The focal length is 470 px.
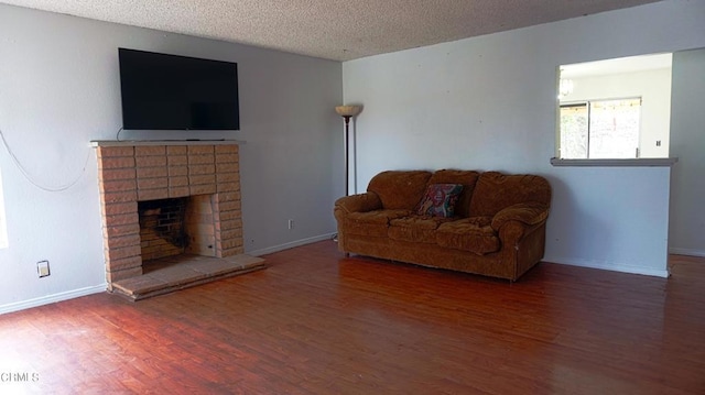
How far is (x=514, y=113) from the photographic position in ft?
15.7

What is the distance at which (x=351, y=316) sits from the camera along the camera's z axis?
3322mm

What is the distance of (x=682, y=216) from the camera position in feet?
16.1

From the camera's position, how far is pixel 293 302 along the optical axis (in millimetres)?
3662

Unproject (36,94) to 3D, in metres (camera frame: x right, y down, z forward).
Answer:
(-2.46, -0.81, 3.64)

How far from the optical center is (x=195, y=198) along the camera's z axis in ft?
16.1

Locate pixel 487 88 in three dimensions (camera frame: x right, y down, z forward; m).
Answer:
(1.43, -1.16, 4.95)

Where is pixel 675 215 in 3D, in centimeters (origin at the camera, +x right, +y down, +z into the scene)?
(342, 19, 494)

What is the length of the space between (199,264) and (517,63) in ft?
12.2

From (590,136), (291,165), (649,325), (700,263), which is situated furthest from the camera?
(590,136)

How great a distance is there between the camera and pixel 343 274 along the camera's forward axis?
4.42 meters

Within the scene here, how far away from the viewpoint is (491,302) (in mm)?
3559

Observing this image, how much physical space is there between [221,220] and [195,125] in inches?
38.4

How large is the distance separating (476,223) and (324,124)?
8.61 feet

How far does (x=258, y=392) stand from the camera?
2309 millimetres

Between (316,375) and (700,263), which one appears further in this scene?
(700,263)

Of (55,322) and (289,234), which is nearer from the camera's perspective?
(55,322)

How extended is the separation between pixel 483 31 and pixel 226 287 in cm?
352

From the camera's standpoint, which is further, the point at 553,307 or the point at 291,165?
the point at 291,165

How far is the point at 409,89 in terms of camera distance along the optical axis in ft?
18.4

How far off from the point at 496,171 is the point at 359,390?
129 inches

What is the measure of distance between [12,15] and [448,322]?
390 centimetres

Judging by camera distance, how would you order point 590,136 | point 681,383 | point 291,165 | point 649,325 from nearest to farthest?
point 681,383 < point 649,325 < point 291,165 < point 590,136
